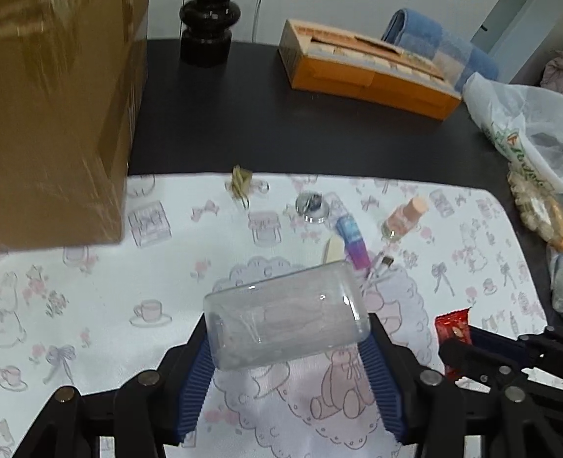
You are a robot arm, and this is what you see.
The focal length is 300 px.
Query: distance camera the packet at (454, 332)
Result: 0.159 meters.
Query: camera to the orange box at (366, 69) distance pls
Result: 0.411 meters.
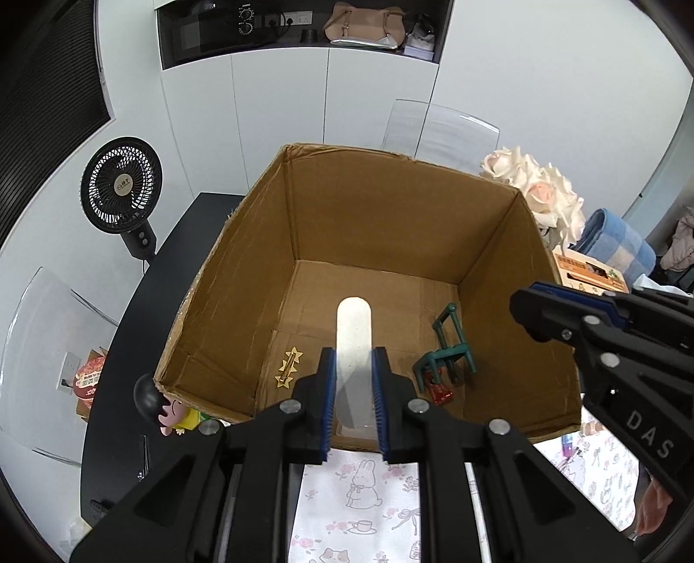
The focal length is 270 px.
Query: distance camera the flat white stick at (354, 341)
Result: 0.124 meters.
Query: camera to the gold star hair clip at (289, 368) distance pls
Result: 0.330 meters.
